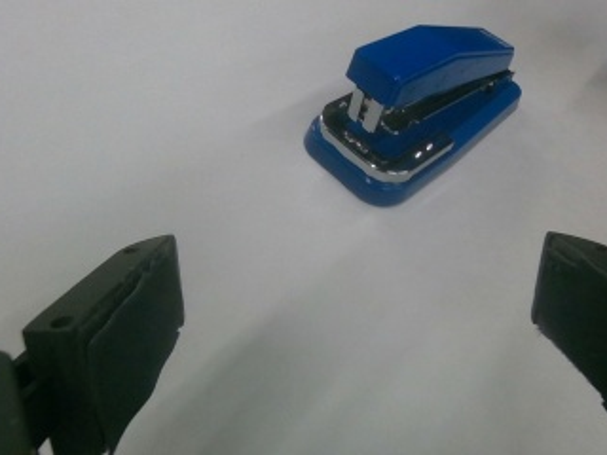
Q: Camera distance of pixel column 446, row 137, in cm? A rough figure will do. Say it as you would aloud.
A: Nineteen centimetres
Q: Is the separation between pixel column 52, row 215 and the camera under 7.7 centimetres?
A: No
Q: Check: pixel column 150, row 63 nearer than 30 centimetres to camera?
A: Yes
